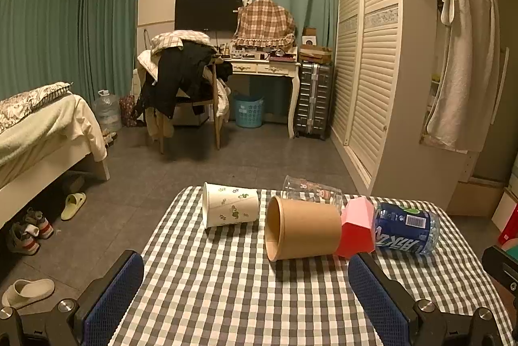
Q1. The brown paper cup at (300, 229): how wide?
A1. The estimated width of the brown paper cup at (300, 229) is 74 millimetres.

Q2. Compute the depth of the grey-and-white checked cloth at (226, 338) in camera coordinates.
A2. Relative to the camera, the grey-and-white checked cloth at (226, 338) sits at a depth of 229 millimetres.

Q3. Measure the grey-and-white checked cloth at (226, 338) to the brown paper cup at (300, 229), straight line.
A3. The Euclidean distance from the grey-and-white checked cloth at (226, 338) to the brown paper cup at (300, 229) measures 156 millimetres.

